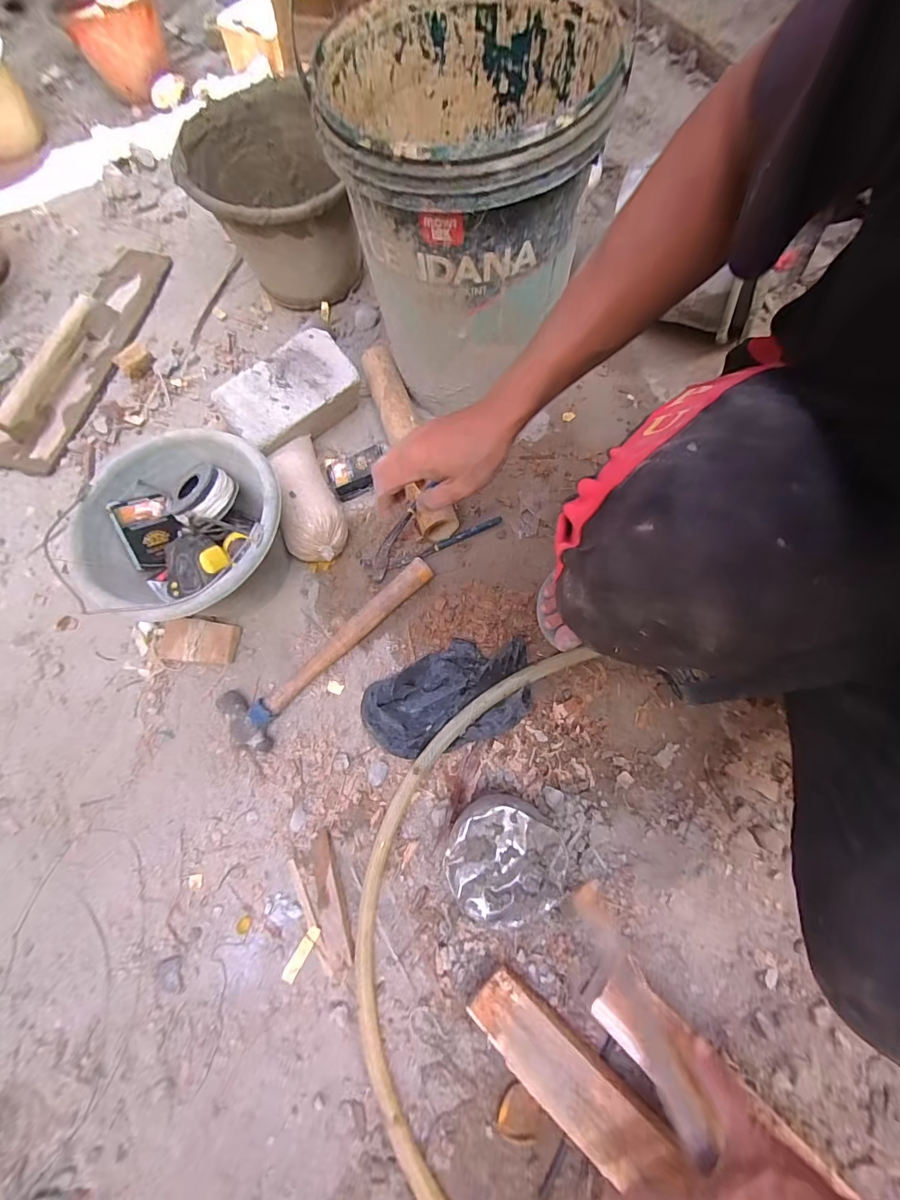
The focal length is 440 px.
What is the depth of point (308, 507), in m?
0.615
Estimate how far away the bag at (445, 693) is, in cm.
56.7
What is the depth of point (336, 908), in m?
0.501
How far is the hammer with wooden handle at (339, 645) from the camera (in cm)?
61.0
